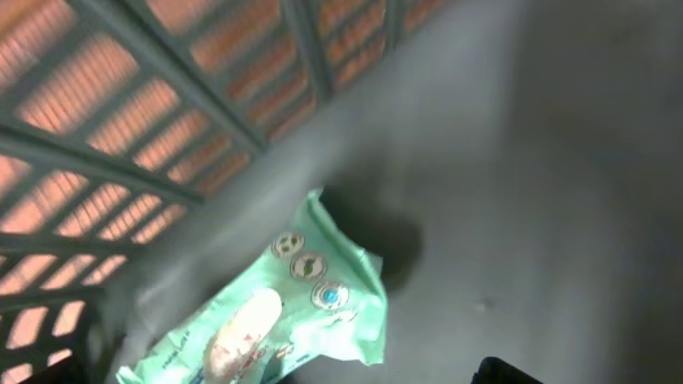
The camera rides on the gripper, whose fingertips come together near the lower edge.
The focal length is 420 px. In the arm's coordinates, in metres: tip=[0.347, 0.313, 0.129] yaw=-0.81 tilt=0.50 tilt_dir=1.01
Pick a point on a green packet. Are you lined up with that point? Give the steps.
Green packet: pixel (298, 310)
Going straight down, the gripper lands at: (301, 322)
Error right in the picture ≈ -0.001 m
Error up in the picture ≈ 0.005 m
Picture right, in the arm's axes = (cos(yaw), sin(yaw)) = (cos(-0.81), sin(-0.81)) = (0.689, -0.724)
Picture up, in the arm's axes = (-sin(yaw), cos(yaw)) = (0.724, 0.689)
Move = error right × picture right + error up × picture up = -0.001 × (0.689, -0.724) + 0.005 × (0.724, 0.689) = (0.003, 0.004) m
Goal = tip + move = (0.347, 0.313) + (0.003, 0.004) = (0.350, 0.317) m
Distance to move = √(0.003² + 0.004²) = 0.005 m
Lined up (within 0.02 m)? 0.005 < 0.02, so yes
